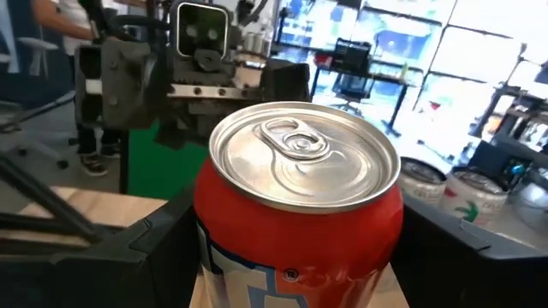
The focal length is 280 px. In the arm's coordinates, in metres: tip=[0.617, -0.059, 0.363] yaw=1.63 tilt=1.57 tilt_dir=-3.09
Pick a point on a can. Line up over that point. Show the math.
Can: at (300, 204)
Going straight down, the gripper lands at: (299, 198)
Gap right in the image ≈ -0.008 m
Gap up in the image ≈ -0.040 m
Image right, in the arm's axes = (cos(yaw), sin(yaw)) = (cos(1.63), sin(1.63)) = (-0.059, 0.998)
Image up, in the arm's axes = (-sin(yaw), cos(yaw)) = (-0.998, -0.059)
Move = gap right × image right + gap up × image up = -0.008 × (-0.059, 0.998) + (-0.040) × (-0.998, -0.059) = (0.040, -0.006) m
New position = tip + move = (0.617, -0.059) + (0.040, -0.006) = (0.657, -0.065) m
Distance to move = √(0.040² + (-0.006)²) = 0.040 m
Lined up before moving (within 0.02 m)? 0.040 ≥ 0.02, so no
